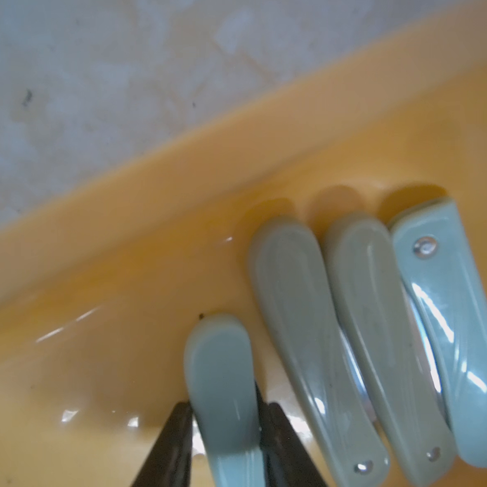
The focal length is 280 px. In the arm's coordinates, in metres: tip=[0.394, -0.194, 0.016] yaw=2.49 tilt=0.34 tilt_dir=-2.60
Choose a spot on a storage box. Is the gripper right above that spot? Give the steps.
Storage box: at (112, 249)
Going straight down, the gripper lands at: (216, 406)
Offset right in the image ≈ -0.031 m
Offset up in the image ≈ 0.052 m
Image right, in the arm's axes = (cos(yaw), sin(yaw)) = (cos(2.49), sin(2.49)) = (-0.795, 0.606)
Image up, in the arm's axes = (-sin(yaw), cos(yaw)) = (-0.606, -0.795)
Move = offset right × image right + offset up × image up = -0.031 × (-0.795, 0.606) + 0.052 × (-0.606, -0.795) = (-0.007, -0.060) m
New position = tip + move = (0.394, -0.194) + (-0.007, -0.060) = (0.387, -0.254) m
Distance to move = √((-0.007)² + (-0.060)²) = 0.060 m
Lined up (within 0.02 m)? 0.060 ≥ 0.02, so no
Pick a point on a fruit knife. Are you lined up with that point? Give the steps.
Fruit knife: at (218, 360)
Going straight down, the gripper lands at: (216, 406)
Offset right in the image ≈ 0.000 m
Offset up in the image ≈ 0.021 m
Image right, in the arm's axes = (cos(yaw), sin(yaw)) = (cos(2.49), sin(2.49)) = (-0.795, 0.606)
Image up, in the arm's axes = (-sin(yaw), cos(yaw)) = (-0.606, -0.795)
Move = offset right × image right + offset up × image up = 0.000 × (-0.795, 0.606) + 0.021 × (-0.606, -0.795) = (-0.013, -0.017) m
New position = tip + move = (0.394, -0.194) + (-0.013, -0.017) = (0.381, -0.211) m
Distance to move = √((-0.013)² + (-0.017)²) = 0.021 m
Lined up (within 0.02 m)? 0.021 ≥ 0.02, so no
